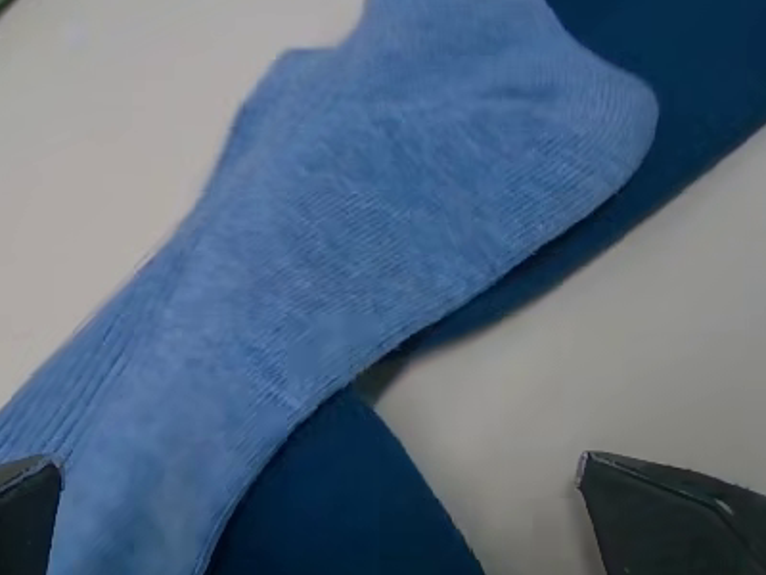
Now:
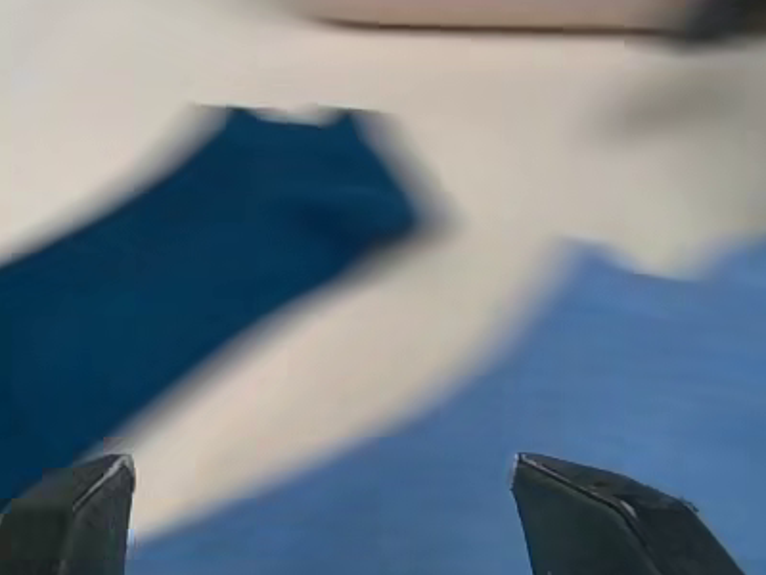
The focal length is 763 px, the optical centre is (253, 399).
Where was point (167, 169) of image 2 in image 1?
out of view
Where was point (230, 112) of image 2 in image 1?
out of view
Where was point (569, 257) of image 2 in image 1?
out of view
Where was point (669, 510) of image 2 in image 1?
on the gripper
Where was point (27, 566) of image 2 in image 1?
on the gripper
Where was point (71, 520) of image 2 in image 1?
on the gripper
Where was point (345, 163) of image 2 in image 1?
out of view
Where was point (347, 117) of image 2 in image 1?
out of view
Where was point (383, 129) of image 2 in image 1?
out of view
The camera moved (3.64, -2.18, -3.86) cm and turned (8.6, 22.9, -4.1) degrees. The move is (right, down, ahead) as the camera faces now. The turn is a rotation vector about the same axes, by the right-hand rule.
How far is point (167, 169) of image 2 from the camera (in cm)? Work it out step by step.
In image 1: out of view, so can't triangulate
Depth by eye ≈ 26.6 cm
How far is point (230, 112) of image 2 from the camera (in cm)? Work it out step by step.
In image 1: out of view, so can't triangulate
Depth by eye ≈ 28.8 cm
